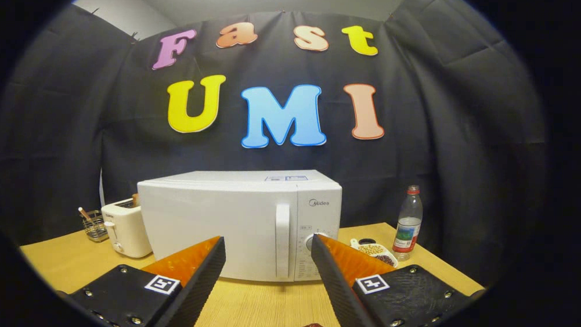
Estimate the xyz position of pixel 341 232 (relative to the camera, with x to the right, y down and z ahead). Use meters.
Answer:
(0.161, 0.239, 0.536)

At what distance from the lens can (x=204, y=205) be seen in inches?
11.25

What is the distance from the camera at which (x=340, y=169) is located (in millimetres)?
743

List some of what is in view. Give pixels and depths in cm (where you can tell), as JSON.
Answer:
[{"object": "vertical white handle", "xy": [282, 240], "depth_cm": 27.4}, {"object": "white microwave", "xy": [237, 225], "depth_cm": 28.8}, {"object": "small wire basket", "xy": [94, 225]}, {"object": "plastic water bottle", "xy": [408, 222]}, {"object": "white toaster", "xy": [127, 228], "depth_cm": 29.6}, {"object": "wooden table", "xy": [254, 306]}]

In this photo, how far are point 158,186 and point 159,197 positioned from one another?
0.075 feet

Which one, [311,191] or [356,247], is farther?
[356,247]

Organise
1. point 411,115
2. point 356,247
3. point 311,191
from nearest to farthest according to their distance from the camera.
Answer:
point 311,191
point 356,247
point 411,115

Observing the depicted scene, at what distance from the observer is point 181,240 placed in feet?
0.956

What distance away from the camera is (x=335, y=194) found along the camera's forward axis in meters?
0.290

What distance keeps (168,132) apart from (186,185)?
2.014ft

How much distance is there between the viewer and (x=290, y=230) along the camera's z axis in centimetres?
29.0

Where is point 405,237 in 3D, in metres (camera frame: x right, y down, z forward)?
(0.262, 0.188, 0.339)

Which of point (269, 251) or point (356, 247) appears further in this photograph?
point (356, 247)

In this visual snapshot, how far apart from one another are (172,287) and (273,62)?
3.098 ft

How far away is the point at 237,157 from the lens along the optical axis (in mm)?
746

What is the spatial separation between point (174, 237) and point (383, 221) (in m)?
0.775

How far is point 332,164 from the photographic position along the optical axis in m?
0.746

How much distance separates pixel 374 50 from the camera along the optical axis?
796mm
